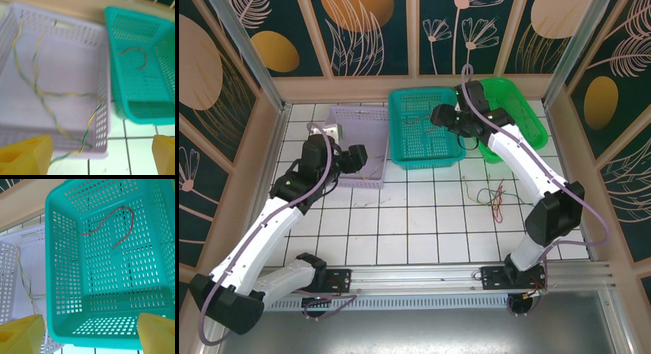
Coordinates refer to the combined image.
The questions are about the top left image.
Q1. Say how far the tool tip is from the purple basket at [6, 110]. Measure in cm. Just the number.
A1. 29.7

